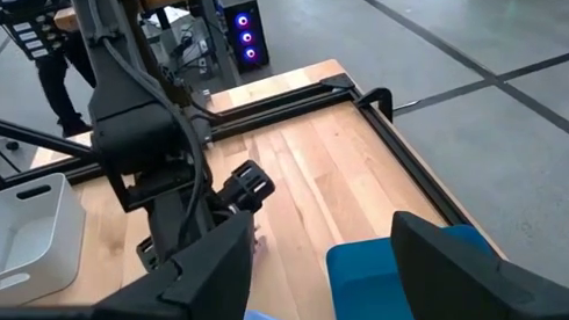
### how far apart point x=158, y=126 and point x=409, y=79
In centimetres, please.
roughly 226.6 centimetres

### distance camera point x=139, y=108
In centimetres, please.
roughly 31.9 centimetres

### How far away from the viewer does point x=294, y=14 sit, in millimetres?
roughly 3404 millimetres

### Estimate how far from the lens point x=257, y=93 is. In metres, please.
roughly 0.882 metres

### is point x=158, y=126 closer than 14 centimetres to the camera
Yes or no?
no

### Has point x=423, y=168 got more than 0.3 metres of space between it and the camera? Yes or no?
yes

